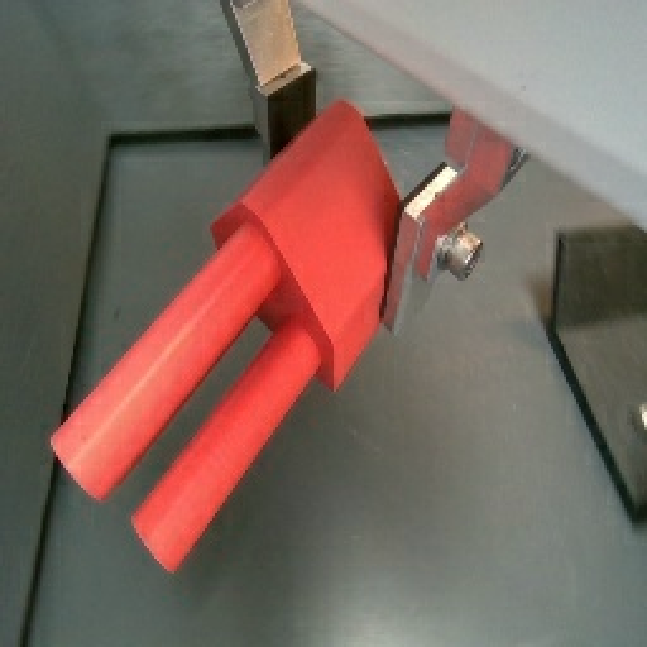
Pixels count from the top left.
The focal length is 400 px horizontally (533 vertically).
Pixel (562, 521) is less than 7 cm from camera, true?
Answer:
No.
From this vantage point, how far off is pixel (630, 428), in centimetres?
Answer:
18.9 cm.
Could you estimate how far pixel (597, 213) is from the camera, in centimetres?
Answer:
26.7 cm.
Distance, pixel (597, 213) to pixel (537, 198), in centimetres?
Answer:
4.1 cm.
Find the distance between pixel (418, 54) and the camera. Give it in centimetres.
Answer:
7.1 cm.
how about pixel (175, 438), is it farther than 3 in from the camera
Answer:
Yes.
